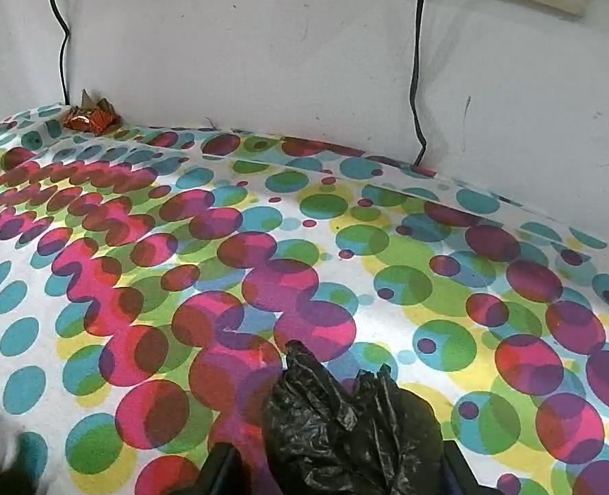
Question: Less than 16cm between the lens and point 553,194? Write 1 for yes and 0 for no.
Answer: 0

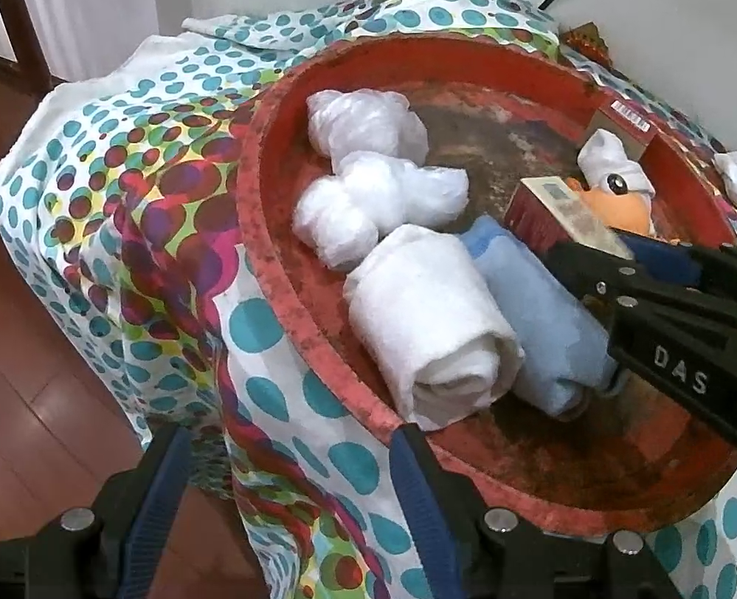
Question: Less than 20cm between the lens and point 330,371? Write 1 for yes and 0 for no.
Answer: 1

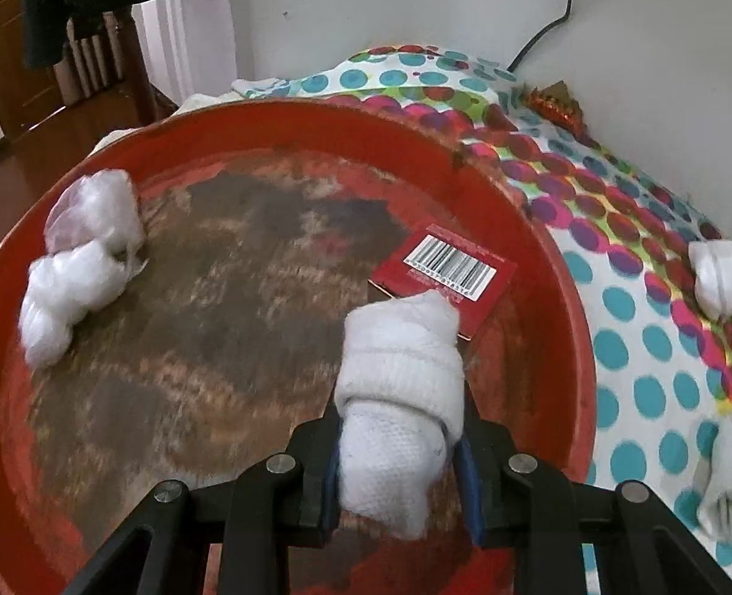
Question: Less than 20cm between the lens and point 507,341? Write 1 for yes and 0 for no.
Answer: 1

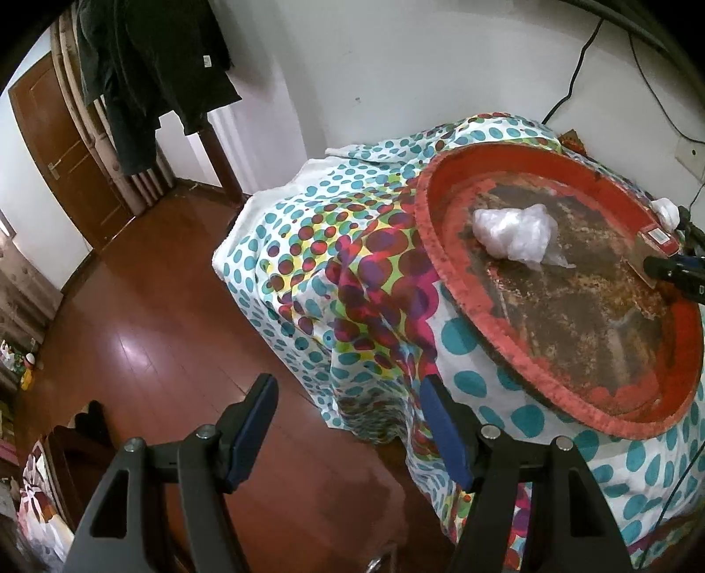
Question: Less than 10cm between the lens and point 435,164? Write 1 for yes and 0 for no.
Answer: 0

